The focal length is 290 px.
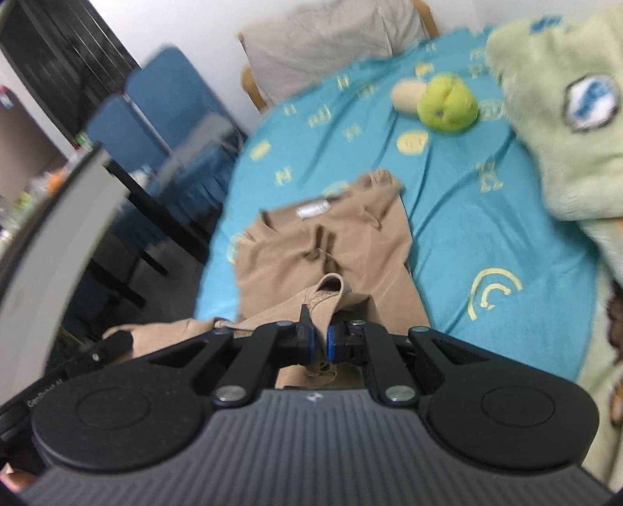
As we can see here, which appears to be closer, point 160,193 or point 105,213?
point 105,213

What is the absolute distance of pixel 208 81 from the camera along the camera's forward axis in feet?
3.792

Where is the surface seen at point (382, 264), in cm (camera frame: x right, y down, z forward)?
(7.9, 2.5, 34.3)

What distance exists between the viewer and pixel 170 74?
42.39 inches

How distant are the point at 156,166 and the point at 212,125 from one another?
1.484 feet

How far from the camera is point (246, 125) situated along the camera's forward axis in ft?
4.336

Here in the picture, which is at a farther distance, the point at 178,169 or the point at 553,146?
the point at 178,169

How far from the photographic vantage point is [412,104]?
51.6 cm

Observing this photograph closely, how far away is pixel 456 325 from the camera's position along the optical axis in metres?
0.269

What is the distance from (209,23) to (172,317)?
4.409 ft

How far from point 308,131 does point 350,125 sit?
0.128 m

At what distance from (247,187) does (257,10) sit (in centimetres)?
84.9

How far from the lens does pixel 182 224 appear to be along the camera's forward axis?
121.5 centimetres

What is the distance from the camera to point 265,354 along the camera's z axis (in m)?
0.075

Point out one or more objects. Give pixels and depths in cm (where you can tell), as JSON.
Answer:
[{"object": "turquoise bedsheet", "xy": [486, 233], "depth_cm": 32.8}, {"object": "light green fleece garment", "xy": [565, 116]}, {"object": "tan garment", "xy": [323, 249], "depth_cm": 39.4}]

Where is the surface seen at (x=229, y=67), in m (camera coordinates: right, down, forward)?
(-0.397, -0.793, 1.100)

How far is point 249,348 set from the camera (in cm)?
7.8

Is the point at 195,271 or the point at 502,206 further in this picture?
the point at 195,271
